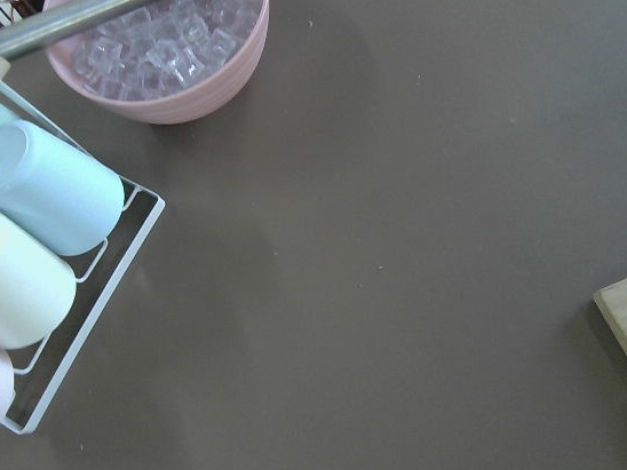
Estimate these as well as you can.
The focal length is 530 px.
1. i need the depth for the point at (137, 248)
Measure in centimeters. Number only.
48.0
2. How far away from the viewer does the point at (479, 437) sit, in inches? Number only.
15.9
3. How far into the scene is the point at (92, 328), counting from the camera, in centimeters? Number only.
46.3
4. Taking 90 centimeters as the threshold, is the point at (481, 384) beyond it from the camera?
No.
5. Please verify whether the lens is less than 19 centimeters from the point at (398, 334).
No.
